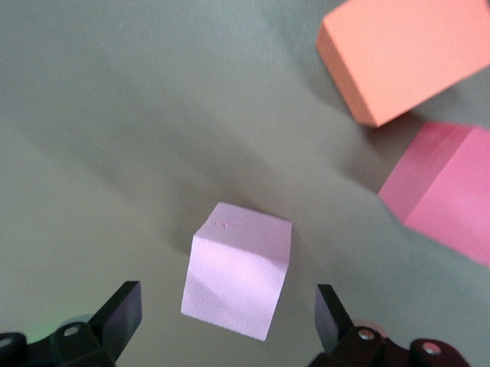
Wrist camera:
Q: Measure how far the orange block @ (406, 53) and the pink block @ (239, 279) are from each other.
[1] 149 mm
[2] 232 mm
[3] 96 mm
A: [1] 149 mm
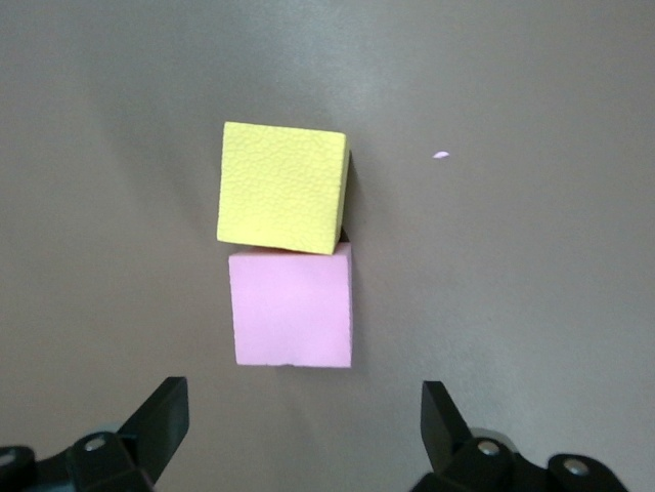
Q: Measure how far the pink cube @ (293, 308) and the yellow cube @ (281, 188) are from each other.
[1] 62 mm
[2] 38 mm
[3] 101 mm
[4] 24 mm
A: [1] 62 mm
